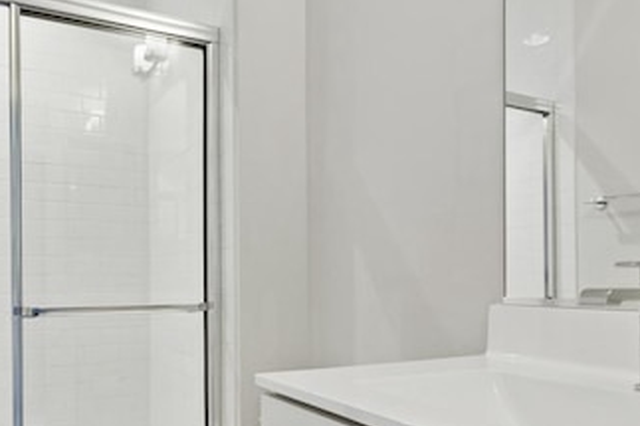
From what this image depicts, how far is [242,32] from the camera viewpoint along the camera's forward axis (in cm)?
180

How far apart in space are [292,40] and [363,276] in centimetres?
77

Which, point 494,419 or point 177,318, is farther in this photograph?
point 177,318

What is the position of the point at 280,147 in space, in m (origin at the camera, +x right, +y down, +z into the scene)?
(-0.12, -0.19, 1.82)

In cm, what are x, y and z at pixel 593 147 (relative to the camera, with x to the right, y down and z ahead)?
(46, -11, 108)

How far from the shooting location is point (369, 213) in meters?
1.56

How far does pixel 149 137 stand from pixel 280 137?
46 cm

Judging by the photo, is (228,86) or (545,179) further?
(228,86)

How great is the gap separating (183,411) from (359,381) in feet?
3.95

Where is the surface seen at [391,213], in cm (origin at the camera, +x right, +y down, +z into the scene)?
(17, 0, 149)

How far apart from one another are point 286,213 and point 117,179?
22.6 inches

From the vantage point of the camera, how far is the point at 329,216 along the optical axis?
1.74 meters

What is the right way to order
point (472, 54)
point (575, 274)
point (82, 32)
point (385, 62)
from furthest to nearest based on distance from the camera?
point (82, 32)
point (385, 62)
point (472, 54)
point (575, 274)

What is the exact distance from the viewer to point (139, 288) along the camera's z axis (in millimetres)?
1907

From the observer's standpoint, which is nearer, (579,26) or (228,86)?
(579,26)

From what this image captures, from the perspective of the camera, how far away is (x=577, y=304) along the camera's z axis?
3.49 ft

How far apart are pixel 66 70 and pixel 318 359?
1153mm

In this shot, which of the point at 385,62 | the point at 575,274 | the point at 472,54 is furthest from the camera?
the point at 385,62

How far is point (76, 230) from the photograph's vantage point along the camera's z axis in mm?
1845

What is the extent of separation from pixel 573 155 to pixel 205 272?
45.3 inches

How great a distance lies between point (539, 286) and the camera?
1.15m

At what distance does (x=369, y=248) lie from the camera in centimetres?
156

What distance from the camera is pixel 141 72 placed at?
1.94 meters
